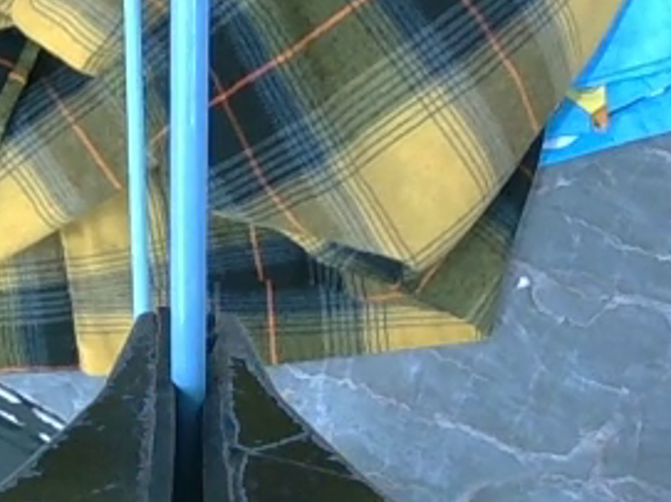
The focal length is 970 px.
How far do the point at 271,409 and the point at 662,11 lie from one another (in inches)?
13.60

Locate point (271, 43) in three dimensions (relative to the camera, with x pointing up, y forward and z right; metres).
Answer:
(0.072, 0.332, -0.023)

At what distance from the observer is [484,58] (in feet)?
1.151

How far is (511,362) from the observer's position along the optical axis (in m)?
0.424

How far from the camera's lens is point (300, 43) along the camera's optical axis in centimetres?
33.7

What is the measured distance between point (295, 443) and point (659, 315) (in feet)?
1.181

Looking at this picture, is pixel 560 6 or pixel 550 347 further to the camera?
pixel 550 347

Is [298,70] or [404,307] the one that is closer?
[298,70]

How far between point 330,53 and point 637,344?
0.186 metres

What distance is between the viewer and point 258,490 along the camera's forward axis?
3.28 inches

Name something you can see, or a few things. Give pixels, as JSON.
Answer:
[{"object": "hanger", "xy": [186, 63]}]

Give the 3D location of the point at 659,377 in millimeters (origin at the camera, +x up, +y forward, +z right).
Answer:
(-53, 428, 135)

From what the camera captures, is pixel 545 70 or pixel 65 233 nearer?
pixel 545 70

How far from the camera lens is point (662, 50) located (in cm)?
40.4

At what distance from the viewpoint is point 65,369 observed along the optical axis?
0.412 metres

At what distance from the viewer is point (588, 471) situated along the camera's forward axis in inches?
16.88

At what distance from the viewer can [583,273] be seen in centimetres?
42.4

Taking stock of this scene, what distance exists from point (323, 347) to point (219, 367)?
300 millimetres
